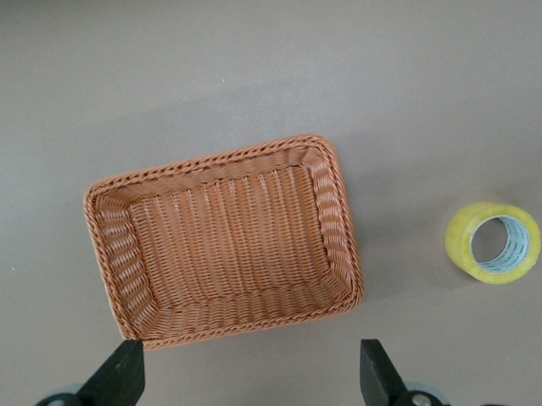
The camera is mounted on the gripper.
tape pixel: x=495, y=243
